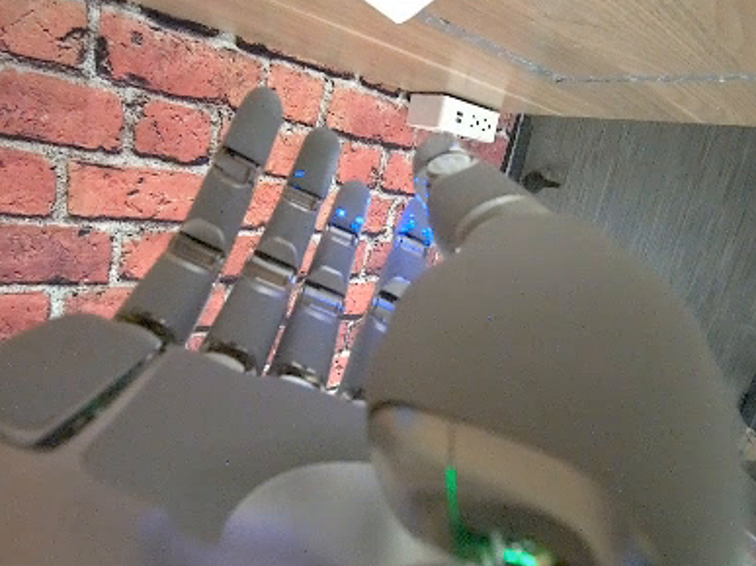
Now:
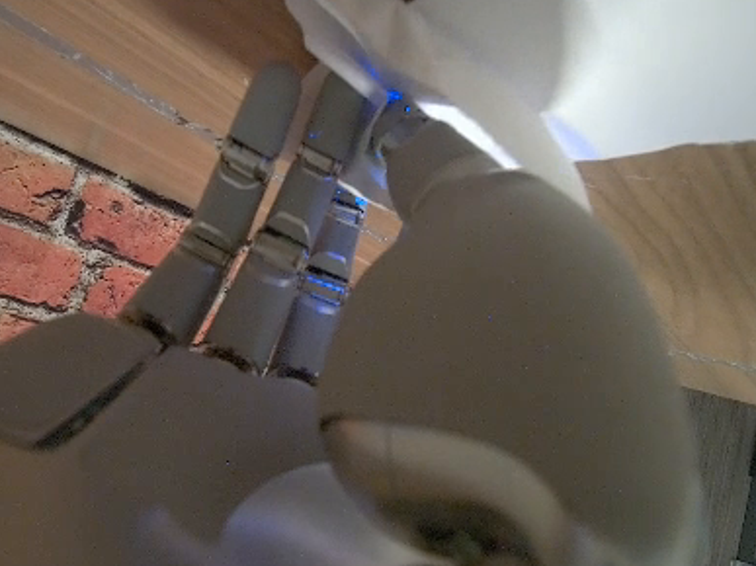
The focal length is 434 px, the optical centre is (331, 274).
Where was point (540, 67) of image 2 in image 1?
out of view
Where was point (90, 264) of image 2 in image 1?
[129, 103]
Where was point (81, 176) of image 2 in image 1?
[93, 9]
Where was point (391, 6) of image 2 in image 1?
out of view
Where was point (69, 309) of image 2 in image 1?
[122, 149]
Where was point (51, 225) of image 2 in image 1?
[82, 68]
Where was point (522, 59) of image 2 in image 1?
out of view
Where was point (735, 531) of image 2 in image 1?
out of view
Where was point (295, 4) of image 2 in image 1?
out of view
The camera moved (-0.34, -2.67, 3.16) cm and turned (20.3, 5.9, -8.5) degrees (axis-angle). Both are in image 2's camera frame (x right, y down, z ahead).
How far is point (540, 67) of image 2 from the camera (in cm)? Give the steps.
In image 1: out of view, so can't triangulate
Estimated depth ≈ 10.0 cm
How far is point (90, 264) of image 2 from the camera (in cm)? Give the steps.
In image 1: (129, 103)
Lens distortion: small, but non-square pixels can throw off triangulation
Estimated depth ≈ 44.5 cm
